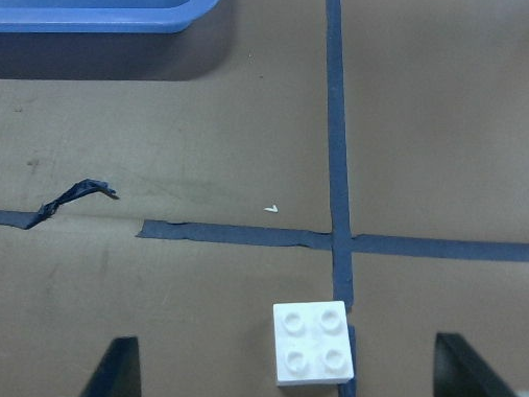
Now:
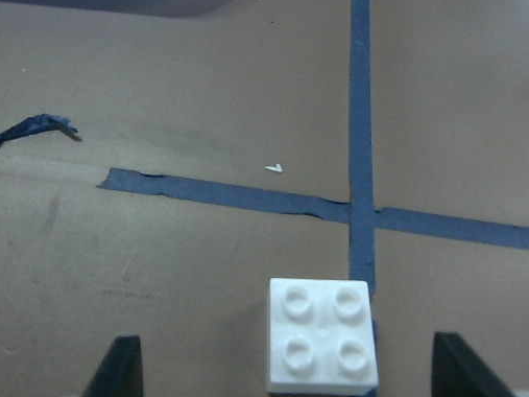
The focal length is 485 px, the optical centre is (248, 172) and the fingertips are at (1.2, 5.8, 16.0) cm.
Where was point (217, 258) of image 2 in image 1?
[233, 287]
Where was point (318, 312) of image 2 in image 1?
[309, 328]
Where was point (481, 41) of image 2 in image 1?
[438, 76]
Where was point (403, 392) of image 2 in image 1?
[377, 379]
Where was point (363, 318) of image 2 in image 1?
[342, 329]
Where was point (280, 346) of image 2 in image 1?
[283, 354]
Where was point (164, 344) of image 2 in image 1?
[198, 356]
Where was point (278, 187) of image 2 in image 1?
[275, 225]
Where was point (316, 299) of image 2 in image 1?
[307, 318]
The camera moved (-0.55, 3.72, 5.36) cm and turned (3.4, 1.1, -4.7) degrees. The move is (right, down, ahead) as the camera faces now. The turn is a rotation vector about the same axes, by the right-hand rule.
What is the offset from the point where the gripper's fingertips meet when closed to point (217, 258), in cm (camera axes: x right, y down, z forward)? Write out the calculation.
In image 1: (233, 287)
Lens distortion: small
Without the rotation = (233, 287) rotated by (-3.4, -1.1, 4.7) degrees = (213, 316)
Disparity in y = 316 − 258 = 58 px
Pixels from centre = 316 − 172 = 144 px
Depth = (focal length × move down − pixels from centre × move ahead) / disparity = (485 × 3.72 − 144 × 5.36) / 58 = (1804.2 − 771.84) / 58 = 1032.36 / 58 = 17.8 cm
Right of the camera = (x − centre x) × depth / focal length = (217 − 248) × 17.8 / 485 = -1.1 cm
Down from the camera = (y − centre y) × depth / focal length = (258 − 172) × 17.8 / 485 = 3.2 cm
Offset = (right, down, depth) − fingertips = (-1.1, 3.2, 17.8) − (1.2, 5.8, 16.0) = (-2.3, -2.6, 1.8) cm
Between the fingers? no
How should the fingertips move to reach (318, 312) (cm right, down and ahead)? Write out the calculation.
In image 1: (309, 328)
Lens distortion: small
Without the rotation = (309, 328) rotated by (-3.4, -1.1, 4.7) degrees = (286, 364)
Disparity in y = 364 − 312 = 52 px
Pixels from centre = 364 − 172 = 192 px
Depth = (focal length × move down − pixels from centre × move ahead) / disparity = (485 × 3.72 − 192 × 5.36) / 52 = (1804.2 − 1029.12) / 52 = 775.08 / 52 = 14.9 cm
Right of the camera = (x − centre x) × depth / focal length = (318 − 248) × 14.9 / 485 = 2.2 cm
Down from the camera = (y − centre y) × depth / focal length = (312 − 172) × 14.9 / 485 = 4.3 cm
Offset = (right, down, depth) − fingertips = (2.2, 4.3, 14.9) − (1.2, 5.8, 16.0) = (1.0, -1.5, -1.1) cm
Between the fingers? maybe
